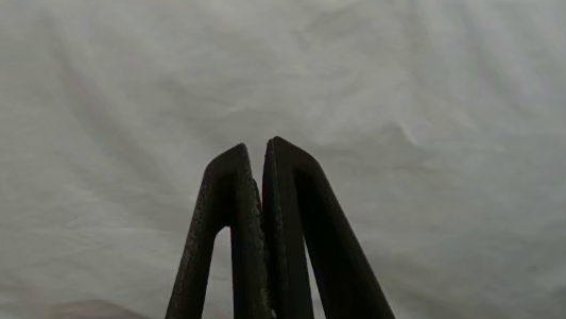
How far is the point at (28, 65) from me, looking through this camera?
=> Around 15 inches.
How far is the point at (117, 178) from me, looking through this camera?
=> Around 17 inches.
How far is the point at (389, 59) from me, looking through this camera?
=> Around 16 inches.
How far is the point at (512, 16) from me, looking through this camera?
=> Around 16 inches.
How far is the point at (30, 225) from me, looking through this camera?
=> Around 17 inches.
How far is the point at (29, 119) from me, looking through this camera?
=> Around 16 inches.
